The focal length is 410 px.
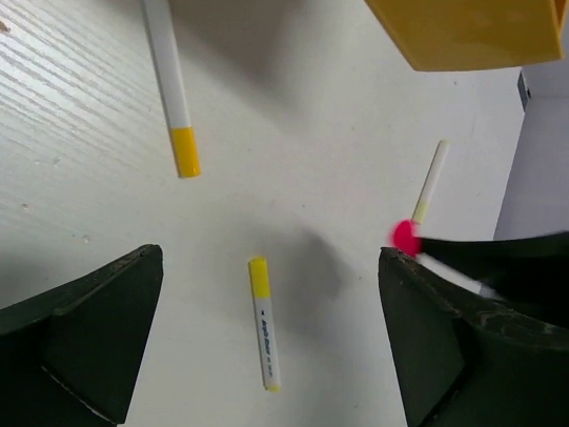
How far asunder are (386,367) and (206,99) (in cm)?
42.5

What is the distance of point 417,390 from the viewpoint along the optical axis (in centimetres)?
10.6

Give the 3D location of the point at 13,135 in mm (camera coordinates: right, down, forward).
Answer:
(-123, -36, 185)

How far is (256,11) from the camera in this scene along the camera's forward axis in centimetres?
27.7

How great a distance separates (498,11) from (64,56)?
20.2cm

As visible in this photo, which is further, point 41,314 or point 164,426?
point 164,426

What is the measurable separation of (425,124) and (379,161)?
11.4 cm

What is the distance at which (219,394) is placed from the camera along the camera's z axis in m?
0.31

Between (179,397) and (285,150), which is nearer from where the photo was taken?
(179,397)

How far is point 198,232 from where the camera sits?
0.27 meters

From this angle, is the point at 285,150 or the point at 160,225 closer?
the point at 160,225

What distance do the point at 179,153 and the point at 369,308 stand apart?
1.022ft

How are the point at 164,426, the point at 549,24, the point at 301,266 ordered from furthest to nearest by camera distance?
the point at 301,266 > the point at 164,426 > the point at 549,24

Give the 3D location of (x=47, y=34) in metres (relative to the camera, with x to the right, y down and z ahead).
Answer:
(-0.110, -0.083, 0.188)

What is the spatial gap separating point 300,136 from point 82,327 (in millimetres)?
263

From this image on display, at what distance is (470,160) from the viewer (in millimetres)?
651

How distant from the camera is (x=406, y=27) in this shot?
8.45 inches

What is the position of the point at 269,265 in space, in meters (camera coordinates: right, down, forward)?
(-0.012, 0.041, 0.331)

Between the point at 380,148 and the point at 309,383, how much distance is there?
24.7 centimetres

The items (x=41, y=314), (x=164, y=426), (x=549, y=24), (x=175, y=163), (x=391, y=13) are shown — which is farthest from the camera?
(x=164, y=426)

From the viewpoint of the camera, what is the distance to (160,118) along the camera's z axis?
0.781 ft

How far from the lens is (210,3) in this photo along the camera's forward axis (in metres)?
0.25

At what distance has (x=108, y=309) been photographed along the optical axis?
105 mm
